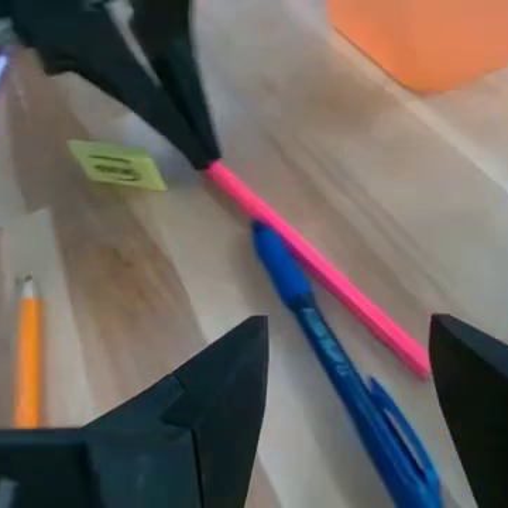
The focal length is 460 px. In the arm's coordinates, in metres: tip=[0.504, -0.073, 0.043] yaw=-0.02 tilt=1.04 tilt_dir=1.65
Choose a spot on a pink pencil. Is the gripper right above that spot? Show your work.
Pink pencil: pixel (374, 318)
Spot straight below the gripper: (366, 398)
Error right in the image ≈ 0.004 m
Error up in the image ≈ 0.029 m
Image right, in the arm's axes = (cos(yaw), sin(yaw)) = (cos(-0.02), sin(-0.02)) = (1.000, -0.020)
Image up, in the arm's axes = (-sin(yaw), cos(yaw)) = (0.020, 1.000)
Move = error right × image right + error up × image up = 0.004 × (1.000, -0.020) + 0.029 × (0.020, 1.000) = (0.005, 0.029) m
New position = tip + move = (0.504, -0.073) + (0.005, 0.029) = (0.509, -0.044) m
Length of the move = √(0.005² + 0.029²) = 0.029 m
Lined up (within 0.02 m)? 0.029 ≥ 0.02, so no
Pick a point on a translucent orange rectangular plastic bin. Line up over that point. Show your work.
Translucent orange rectangular plastic bin: pixel (436, 41)
Spot straight below the gripper: (366, 398)
Error right in the image ≈ 0.045 m
Error up in the image ≈ 0.156 m
Image right, in the arm's axes = (cos(yaw), sin(yaw)) = (cos(-0.02), sin(-0.02)) = (1.000, -0.020)
Image up, in the arm's axes = (-sin(yaw), cos(yaw)) = (0.020, 1.000)
Move = error right × image right + error up × image up = 0.045 × (1.000, -0.020) + 0.156 × (0.020, 1.000) = (0.048, 0.155) m
New position = tip + move = (0.504, -0.073) + (0.048, 0.155) = (0.552, 0.082) m
Length of the move = √(0.048² + 0.155²) = 0.162 m
Lined up already (within 0.02 m)? 0.162 ≥ 0.02, so no
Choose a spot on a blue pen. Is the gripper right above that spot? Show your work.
Blue pen: pixel (405, 467)
Spot straight below the gripper: (366, 398)
Error right in the image ≈ 0.009 m
Error up in the image ≈ -0.020 m
Image right, in the arm's axes = (cos(yaw), sin(yaw)) = (cos(-0.02), sin(-0.02)) = (1.000, -0.020)
Image up, in the arm's axes = (-sin(yaw), cos(yaw)) = (0.020, 1.000)
Move = error right × image right + error up × image up = 0.009 × (1.000, -0.020) + (-0.020) × (0.020, 1.000) = (0.009, -0.020) m
New position = tip + move = (0.504, -0.073) + (0.009, -0.020) = (0.513, -0.093) m
Length of the move = √(0.009² + (-0.020)²) = 0.022 m
Lined up (within 0.02 m)? 0.022 ≥ 0.02, so no
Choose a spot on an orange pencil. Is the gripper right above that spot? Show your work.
Orange pencil: pixel (28, 319)
Spot straight below the gripper: (366, 398)
Error right in the image ≈ -0.129 m
Error up in the image ≈ 0.036 m
Image right, in the arm's axes = (cos(yaw), sin(yaw)) = (cos(-0.02), sin(-0.02)) = (1.000, -0.020)
Image up, in the arm's axes = (-sin(yaw), cos(yaw)) = (0.020, 1.000)
Move = error right × image right + error up × image up = -0.129 × (1.000, -0.020) + 0.036 × (0.020, 1.000) = (-0.128, 0.039) m
New position = tip + move = (0.504, -0.073) + (-0.128, 0.039) = (0.376, -0.034) m
Length of the move = √((-0.128)² + 0.039²) = 0.134 m
Lined up (within 0.02 m)? 0.134 ≥ 0.02, so no
